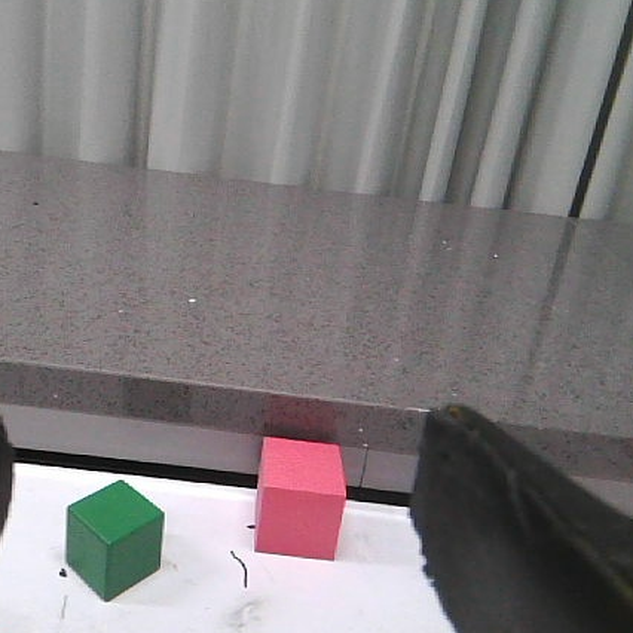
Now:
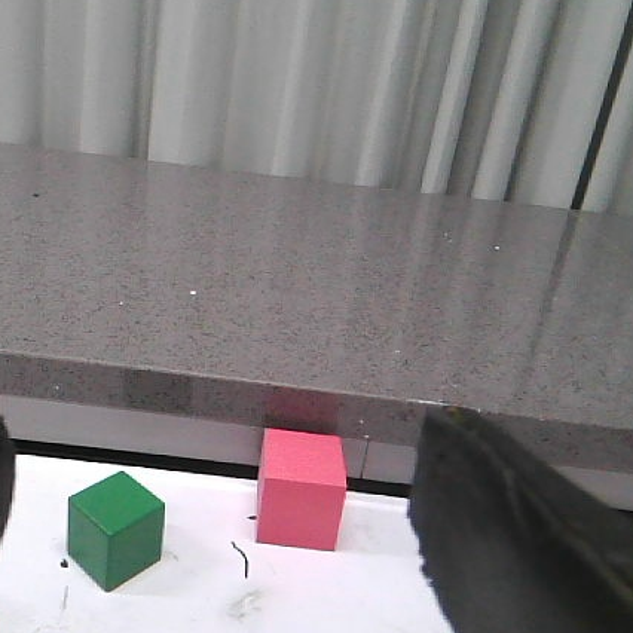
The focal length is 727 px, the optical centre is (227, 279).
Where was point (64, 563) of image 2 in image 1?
[63, 573]
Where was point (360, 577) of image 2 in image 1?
[359, 586]
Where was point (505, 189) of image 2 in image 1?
[504, 197]
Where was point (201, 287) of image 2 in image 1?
[200, 295]
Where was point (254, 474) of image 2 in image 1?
[254, 483]
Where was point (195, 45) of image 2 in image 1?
[194, 54]
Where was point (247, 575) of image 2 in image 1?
[246, 585]
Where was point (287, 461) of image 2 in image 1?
[286, 470]
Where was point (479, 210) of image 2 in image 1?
[477, 218]
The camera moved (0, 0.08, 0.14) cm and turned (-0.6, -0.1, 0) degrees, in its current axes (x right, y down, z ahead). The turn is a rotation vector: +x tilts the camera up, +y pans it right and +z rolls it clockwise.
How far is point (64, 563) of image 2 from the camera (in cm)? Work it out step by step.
Match in image 1: (63, 573)
Lens distortion: small
Corrected for the turn = (63, 573) rotated by (0.6, 0.1, 0) degrees = (65, 564)
Shift in x = 65 - 64 = 1 px, too small to triangulate
Depth by eye ≈ 50.7 cm
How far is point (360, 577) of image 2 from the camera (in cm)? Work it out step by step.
Match in image 1: (359, 586)
Lens distortion: small
Corrected for the turn = (359, 586) rotated by (0.6, 0.1, 0) degrees = (360, 577)
Shift in x = 360 - 360 = 0 px, too small to triangulate
Depth by eye ≈ 52.3 cm
